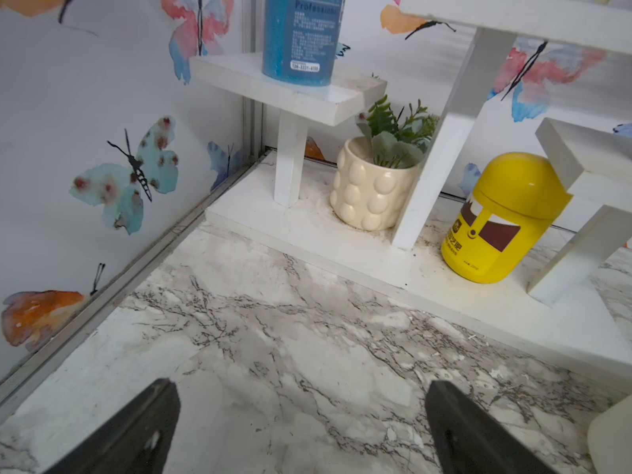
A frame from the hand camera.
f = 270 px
Operator: How far does the surface at 151,246 lie from the point of view of this shot?
Robot: about 33.8 centimetres
Operator: Which one's nearer, the surface at 318,68 or the surface at 477,322?
Robot: the surface at 318,68
Operator: From the camera, how far is the surface at 109,81?
Robot: about 24.1 centimetres
Operator: The surface at 480,203 is less than 20 centimetres from camera, true? Return a boolean.
Robot: false
Operator: what depth is the surface at 116,53 at
Robot: about 24.1 centimetres
Operator: How far from the camera would you say the surface at 479,418 is?
Robot: about 7.6 centimetres
